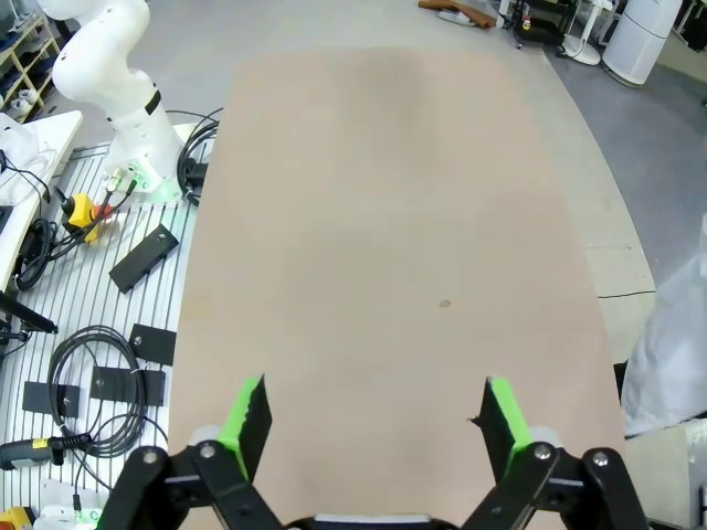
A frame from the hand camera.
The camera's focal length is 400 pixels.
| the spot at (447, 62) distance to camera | 75.4 centimetres. |
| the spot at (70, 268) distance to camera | 69.4 centimetres. |
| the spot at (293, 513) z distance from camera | 38.8 centimetres. |
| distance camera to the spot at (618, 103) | 210.0 centimetres. |
